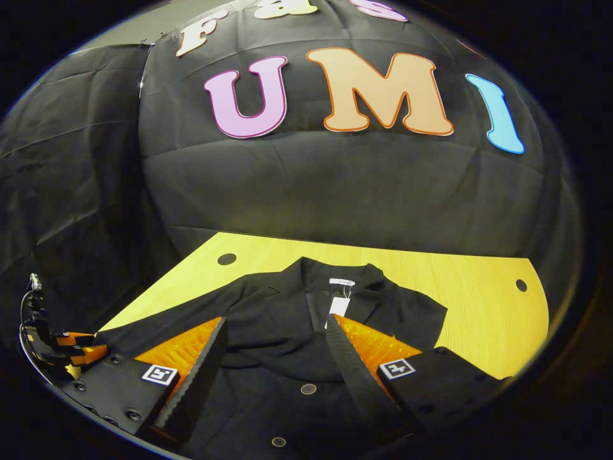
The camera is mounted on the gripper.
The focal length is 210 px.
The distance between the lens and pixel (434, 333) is 258 millimeters.
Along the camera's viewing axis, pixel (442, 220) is 513 millimeters out.
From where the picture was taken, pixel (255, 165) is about 612 millimeters away.
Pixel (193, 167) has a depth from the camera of 666 millimeters.
